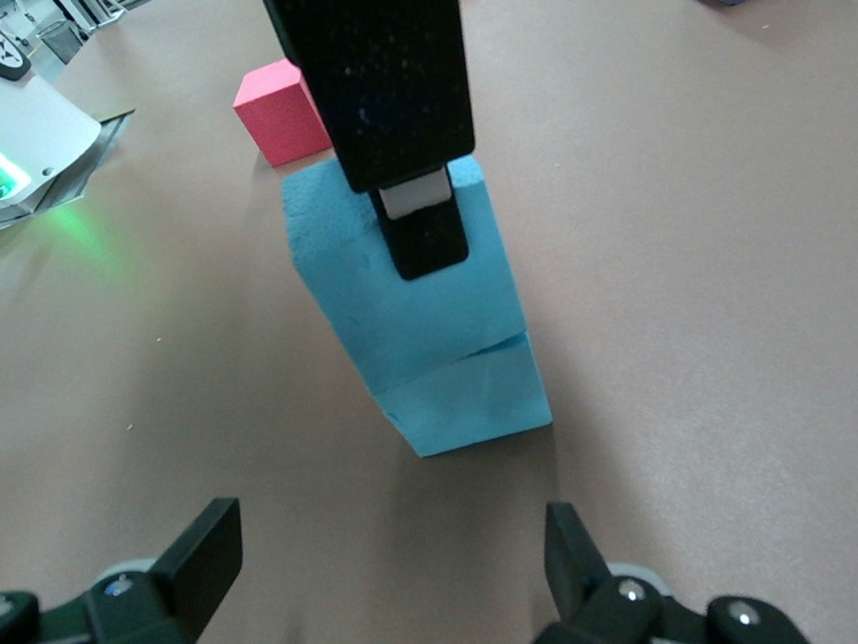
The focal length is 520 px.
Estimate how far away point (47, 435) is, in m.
0.322
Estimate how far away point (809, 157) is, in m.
0.271
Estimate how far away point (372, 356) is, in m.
0.174
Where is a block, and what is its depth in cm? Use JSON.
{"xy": [275, 108], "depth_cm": 41.8}
